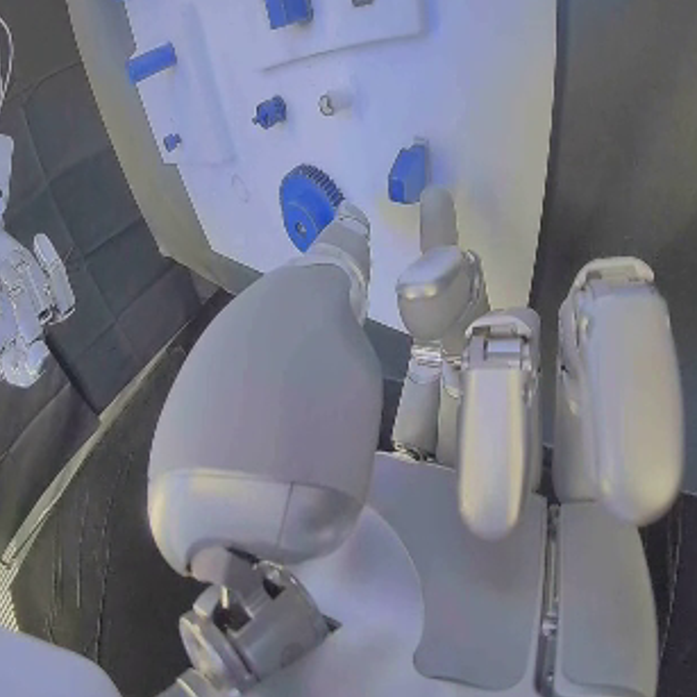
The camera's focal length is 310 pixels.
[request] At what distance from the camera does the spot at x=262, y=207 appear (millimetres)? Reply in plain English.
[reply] The camera's distance to the spot at x=262, y=207 comes out to 250 mm.
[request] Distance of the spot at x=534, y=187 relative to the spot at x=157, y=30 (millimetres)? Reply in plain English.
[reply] In the real scene, the spot at x=157, y=30 and the spot at x=534, y=187 are separated by 304 mm, point to point.
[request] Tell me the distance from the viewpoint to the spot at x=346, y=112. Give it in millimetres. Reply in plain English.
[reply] The estimated depth of the spot at x=346, y=112 from the camera is 142 mm.
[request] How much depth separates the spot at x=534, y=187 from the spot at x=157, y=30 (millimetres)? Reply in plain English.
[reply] The distance from the camera to the spot at x=157, y=30 minus the distance to the spot at x=534, y=187 comes out to 73 mm.
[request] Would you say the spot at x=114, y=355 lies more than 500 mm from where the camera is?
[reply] Yes.
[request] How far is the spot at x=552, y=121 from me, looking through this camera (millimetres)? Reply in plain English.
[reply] The camera's distance to the spot at x=552, y=121 comes out to 88 mm.
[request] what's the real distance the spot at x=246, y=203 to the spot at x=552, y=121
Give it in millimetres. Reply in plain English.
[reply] The straight-line distance between the spot at x=246, y=203 and the spot at x=552, y=121 is 251 mm.
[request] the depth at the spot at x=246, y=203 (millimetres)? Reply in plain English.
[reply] The scene depth at the spot at x=246, y=203 is 263 mm.
